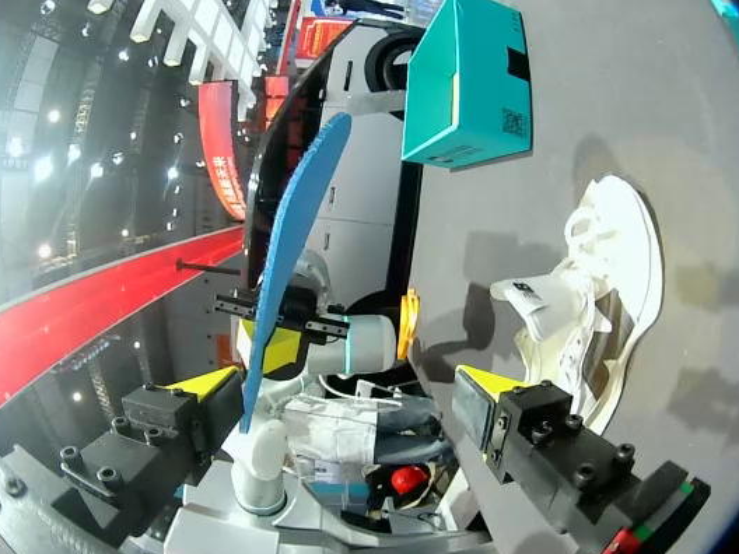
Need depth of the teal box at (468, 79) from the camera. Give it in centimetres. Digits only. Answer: 36
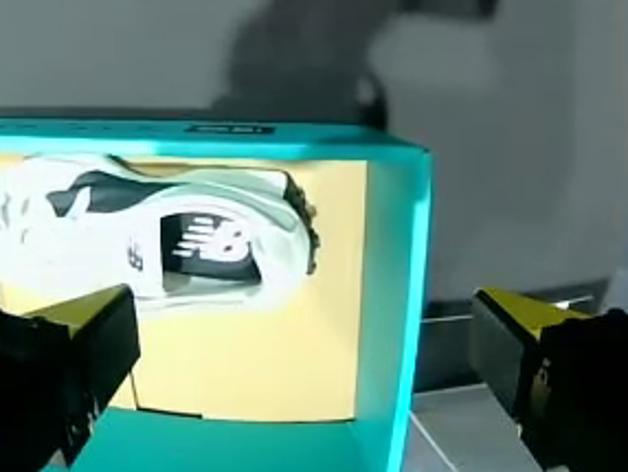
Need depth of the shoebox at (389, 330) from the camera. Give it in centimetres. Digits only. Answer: 31
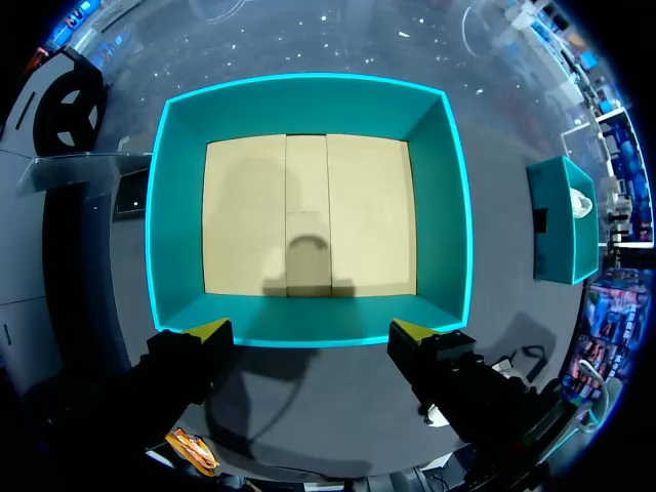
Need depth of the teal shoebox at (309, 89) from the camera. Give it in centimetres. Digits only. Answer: 22
